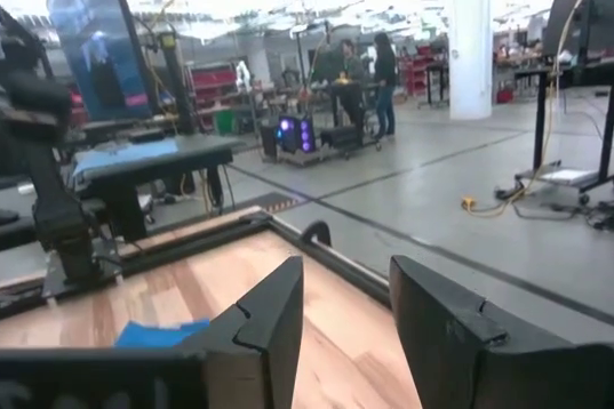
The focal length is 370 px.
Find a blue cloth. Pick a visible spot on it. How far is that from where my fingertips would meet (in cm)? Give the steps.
Where the fingertips would meet: pixel (346, 268), depth ≈ 10.9 cm
Blue cloth: pixel (125, 157), depth ≈ 110.0 cm
Ahead = object depth − fingertip depth = 110.0 − 10.9 = 99.1 cm
Right of the fingertips ≈ -56.2 cm
Down from the fingertips ≈ -16.2 cm
Straight-line distance = √(ahead² + right² + down²) = √(99.1² + (-56.2)² + (-16.2)²) = 115.1 cm
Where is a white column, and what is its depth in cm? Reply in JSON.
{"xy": [471, 21], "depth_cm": 543.2}
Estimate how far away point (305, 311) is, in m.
0.528
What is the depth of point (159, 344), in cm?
47.7
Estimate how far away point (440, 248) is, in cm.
254.5
